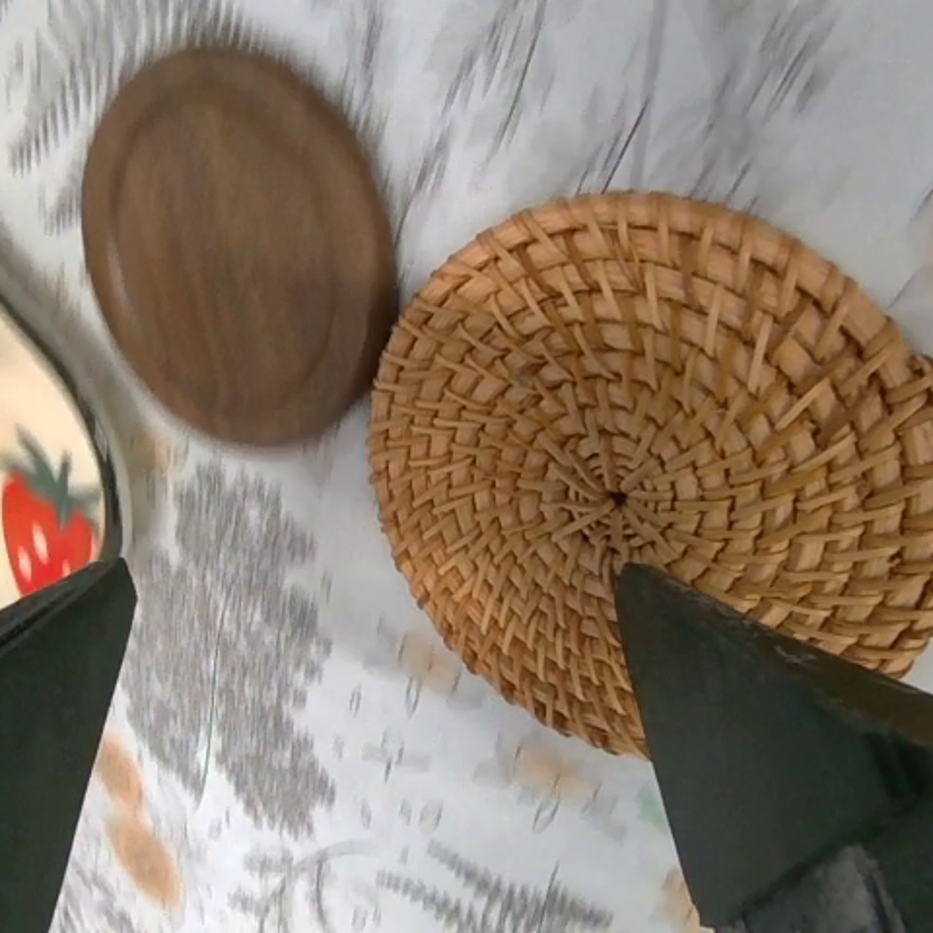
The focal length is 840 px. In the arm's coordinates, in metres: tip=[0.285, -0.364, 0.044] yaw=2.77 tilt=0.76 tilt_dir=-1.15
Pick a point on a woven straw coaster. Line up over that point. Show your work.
Woven straw coaster: at (657, 403)
Where the gripper would land: (454, 524)
Offset right in the picture ≈ 0.038 m
Offset up in the picture ≈ 0.032 m
Picture right, in the arm's axes = (cos(yaw), sin(yaw)) = (cos(2.77), sin(2.77)) = (-0.932, 0.363)
Picture up, in the arm's axes = (-sin(yaw), cos(yaw)) = (-0.363, -0.932)
Move = offset right · picture right + offset up · picture up = 0.038 · (-0.932, 0.363) + 0.032 · (-0.363, -0.932) = (-0.047, -0.016) m
New position = tip + move = (0.285, -0.364) + (-0.047, -0.016) = (0.238, -0.380) m
Distance to move = √((-0.047)² + (-0.016)²) = 0.050 m
Lined up already (within 0.02 m)? 0.050 ≥ 0.02, so no
